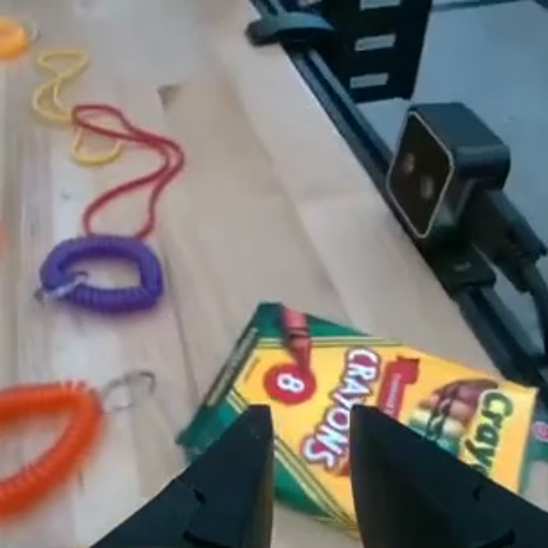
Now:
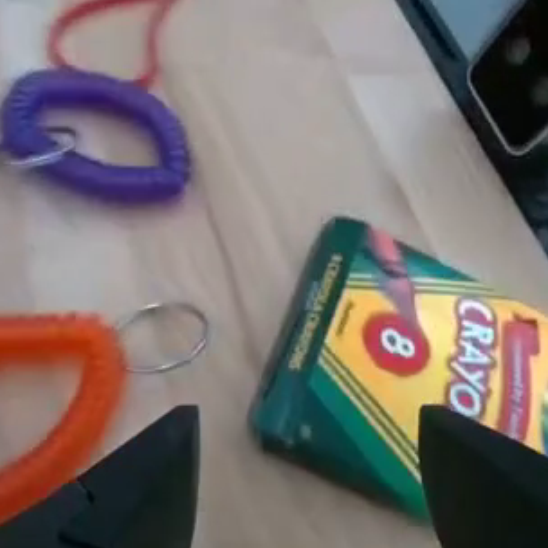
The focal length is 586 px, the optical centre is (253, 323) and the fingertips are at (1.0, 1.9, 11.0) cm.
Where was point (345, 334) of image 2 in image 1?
[249, 379]
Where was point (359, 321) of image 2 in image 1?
[262, 370]
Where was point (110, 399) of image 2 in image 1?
[90, 430]
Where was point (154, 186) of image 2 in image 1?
[132, 299]
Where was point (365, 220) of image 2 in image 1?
[280, 303]
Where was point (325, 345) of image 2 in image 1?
[233, 388]
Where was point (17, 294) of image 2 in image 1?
[44, 374]
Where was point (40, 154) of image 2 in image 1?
[59, 289]
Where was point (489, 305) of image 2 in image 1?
[376, 351]
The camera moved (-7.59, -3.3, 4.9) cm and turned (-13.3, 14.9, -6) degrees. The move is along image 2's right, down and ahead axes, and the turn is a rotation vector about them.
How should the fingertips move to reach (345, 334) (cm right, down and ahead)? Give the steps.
Same point in image 1: (249, 379)
Lens distortion: small
Corrected for the turn = (249, 379) rotated by (13.3, -14.9, 6) degrees = (93, 232)
Parallax in x = 93 − 345 = -252 px
Pixels from centre = 93 − 253 = -160 px
Depth = (focal length × move right − pixels from centre × move ahead) / parallax = (586 × (-7.59) − (-160) × 4.9) / (-252) = (-4447.74 − (-784)) / (-252) = -3663.74 / (-252) = 14.5 cm
Right of the camera = (x − centre x) × depth / focal length = (345 − 253) × 14.5 / 586 = 2.3 cm
Down from the camera = (y − centre y) × depth / focal length = (334 − 323) × 14.5 / 586 = 0.3 cm
Offset = (right, down, depth) − fingertips = (2.3, 0.3, 14.5) − (1.0, 1.9, 11.0) = (1.3, -1.6, 3.5) cm
Would closing now pinch that exact spot? no
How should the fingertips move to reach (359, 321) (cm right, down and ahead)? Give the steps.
Same point in image 1: (262, 370)
Lens distortion: small
Corrected for the turn = (262, 370) rotated by (13.3, -14.9, 6) degrees = (108, 224)
Parallax in x = 108 − 359 = -251 px
Pixels from centre = 108 − 253 = -145 px
Depth = (focal length × move right − pixels from centre × move ahead) / parallax = (586 × (-7.59) − (-145) × 4.9) / (-251) = (-4447.74 − (-710.5)) / (-251) = -3737.24 / (-251) = 14.9 cm
Right of the camera = (x − centre x) × depth / focal length = (359 − 253) × 14.9 / 586 = 2.7 cm
Down from the camera = (y − centre y) × depth / focal length = (321 − 323) × 14.9 / 586 = -0.1 cm
Offset = (right, down, depth) − fingertips = (2.7, -0.1, 14.9) − (1.0, 1.9, 11.0) = (1.7, -2.0, 3.9) cm
Would closing now pinch that exact spot? no
